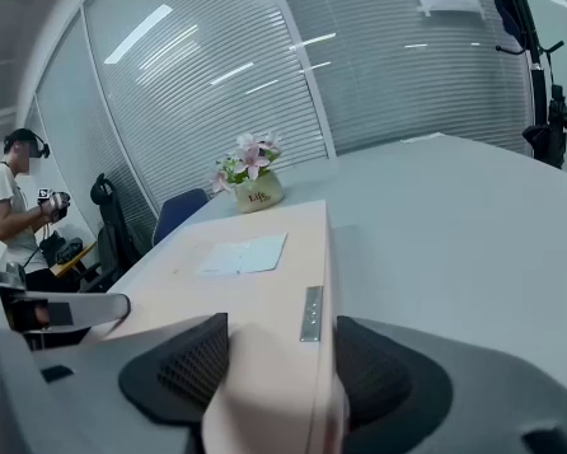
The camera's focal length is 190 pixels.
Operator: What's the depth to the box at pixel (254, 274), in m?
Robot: around 0.131 m
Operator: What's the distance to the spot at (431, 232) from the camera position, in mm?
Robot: around 200 mm
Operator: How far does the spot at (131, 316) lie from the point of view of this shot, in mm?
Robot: around 125 mm
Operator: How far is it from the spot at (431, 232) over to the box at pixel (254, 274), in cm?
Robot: around 21.4 cm
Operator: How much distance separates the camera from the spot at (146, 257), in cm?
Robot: around 43.7 cm
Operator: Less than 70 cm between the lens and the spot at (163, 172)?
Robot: no
